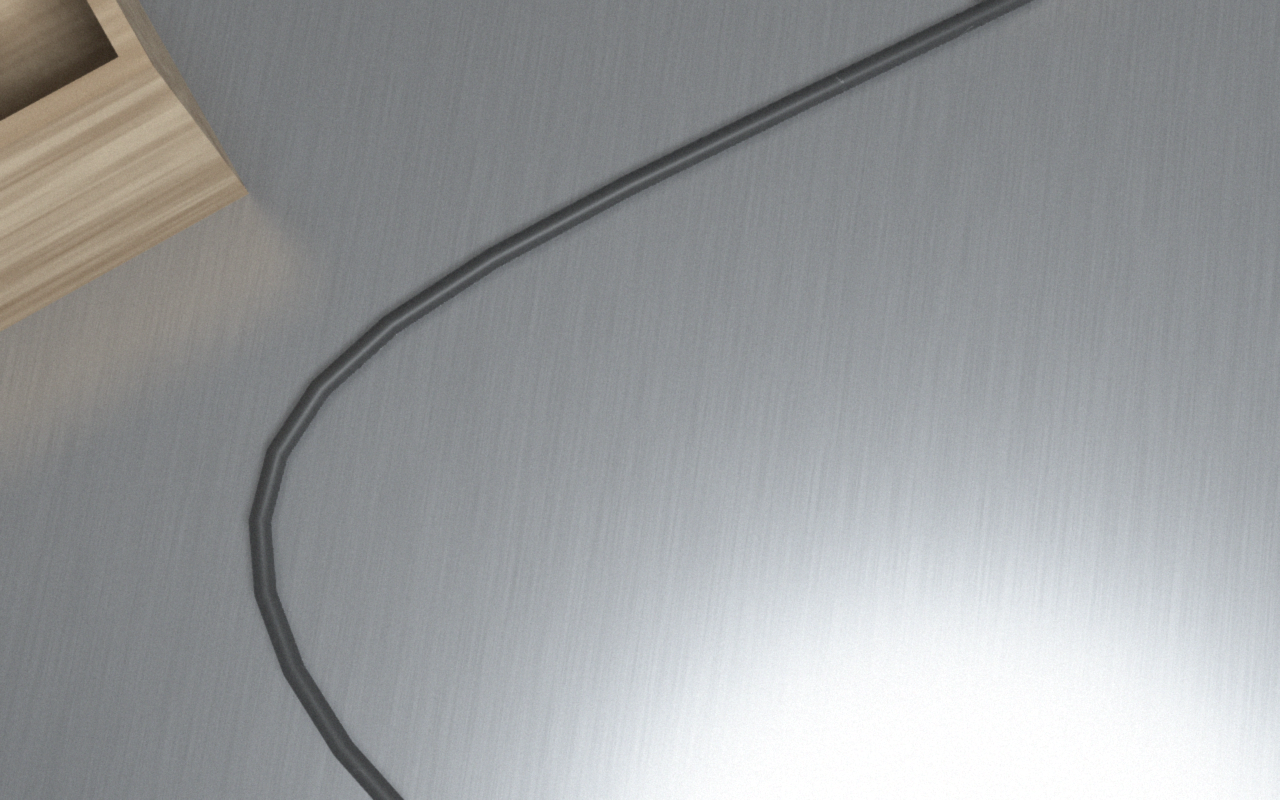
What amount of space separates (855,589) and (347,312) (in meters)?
0.142

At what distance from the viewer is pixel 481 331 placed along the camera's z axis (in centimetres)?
43.4

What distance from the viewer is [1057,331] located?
43.4 cm

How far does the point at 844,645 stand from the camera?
420mm

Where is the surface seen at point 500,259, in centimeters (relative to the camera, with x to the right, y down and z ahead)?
(-3.4, -3.5, 43.3)

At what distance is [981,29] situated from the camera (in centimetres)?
44.8

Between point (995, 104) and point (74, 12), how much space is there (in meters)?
0.235

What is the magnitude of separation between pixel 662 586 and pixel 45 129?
174 millimetres

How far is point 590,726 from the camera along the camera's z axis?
0.417 meters

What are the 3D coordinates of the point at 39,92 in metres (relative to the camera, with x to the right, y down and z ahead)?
(-0.151, -0.078, 0.442)

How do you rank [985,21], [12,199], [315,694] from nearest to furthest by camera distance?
[12,199], [315,694], [985,21]

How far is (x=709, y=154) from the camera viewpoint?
0.438m

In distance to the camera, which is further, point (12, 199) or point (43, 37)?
point (43, 37)

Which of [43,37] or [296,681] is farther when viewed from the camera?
[43,37]

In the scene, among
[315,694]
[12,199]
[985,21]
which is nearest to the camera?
[12,199]

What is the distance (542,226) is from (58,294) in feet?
0.396

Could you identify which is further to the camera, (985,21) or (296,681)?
(985,21)

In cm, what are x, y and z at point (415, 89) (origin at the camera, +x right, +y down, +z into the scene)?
(-5.7, -7.9, 44.6)

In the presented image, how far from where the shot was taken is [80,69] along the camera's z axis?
444 mm

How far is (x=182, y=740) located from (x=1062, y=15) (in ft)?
0.929

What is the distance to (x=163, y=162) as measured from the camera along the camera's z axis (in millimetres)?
398

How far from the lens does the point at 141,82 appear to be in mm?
358
